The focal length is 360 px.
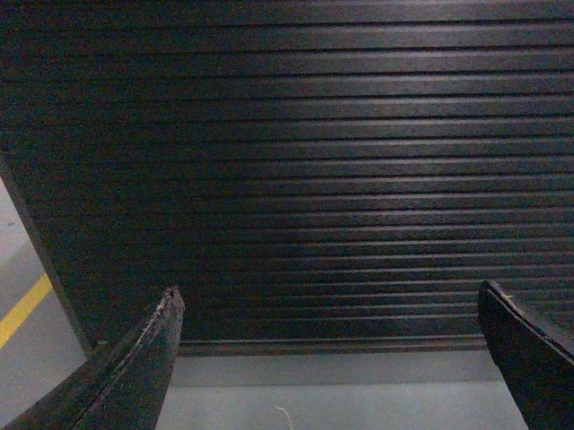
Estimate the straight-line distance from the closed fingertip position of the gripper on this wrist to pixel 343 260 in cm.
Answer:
37.9

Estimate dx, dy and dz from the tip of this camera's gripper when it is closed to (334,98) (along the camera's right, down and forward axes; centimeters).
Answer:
(3.1, -15.0, 27.3)

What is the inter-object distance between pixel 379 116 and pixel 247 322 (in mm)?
336

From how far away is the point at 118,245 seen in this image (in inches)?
18.04

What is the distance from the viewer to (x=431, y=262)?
1.573ft

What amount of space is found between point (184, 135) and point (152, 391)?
0.344 m

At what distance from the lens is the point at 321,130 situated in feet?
1.266

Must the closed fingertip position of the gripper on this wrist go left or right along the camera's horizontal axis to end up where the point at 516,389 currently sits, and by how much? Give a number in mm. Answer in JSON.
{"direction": "right", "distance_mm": 43}

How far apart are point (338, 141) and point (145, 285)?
0.320 m

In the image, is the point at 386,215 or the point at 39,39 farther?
the point at 386,215

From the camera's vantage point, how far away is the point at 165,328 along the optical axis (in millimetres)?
87

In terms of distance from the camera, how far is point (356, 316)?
20.79 inches

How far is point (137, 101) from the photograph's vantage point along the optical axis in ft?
1.215

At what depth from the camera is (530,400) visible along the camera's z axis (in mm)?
80

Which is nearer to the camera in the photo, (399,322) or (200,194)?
(200,194)

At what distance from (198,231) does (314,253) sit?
14.8 centimetres

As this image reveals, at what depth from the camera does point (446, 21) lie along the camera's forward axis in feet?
1.113

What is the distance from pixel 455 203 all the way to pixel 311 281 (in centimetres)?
20.8

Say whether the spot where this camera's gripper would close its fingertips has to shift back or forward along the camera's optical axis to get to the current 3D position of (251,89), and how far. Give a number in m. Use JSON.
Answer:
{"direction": "forward", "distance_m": 0.268}

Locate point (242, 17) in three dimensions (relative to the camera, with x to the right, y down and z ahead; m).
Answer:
(-0.048, -0.188, 0.331)

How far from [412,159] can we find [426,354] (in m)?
0.340

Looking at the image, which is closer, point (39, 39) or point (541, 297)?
point (39, 39)

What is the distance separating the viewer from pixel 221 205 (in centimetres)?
43.0

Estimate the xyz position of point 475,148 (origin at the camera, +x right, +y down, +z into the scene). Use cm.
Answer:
(20.1, -8.1, 40.0)

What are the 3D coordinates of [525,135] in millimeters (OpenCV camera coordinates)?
(254, -95, 396)
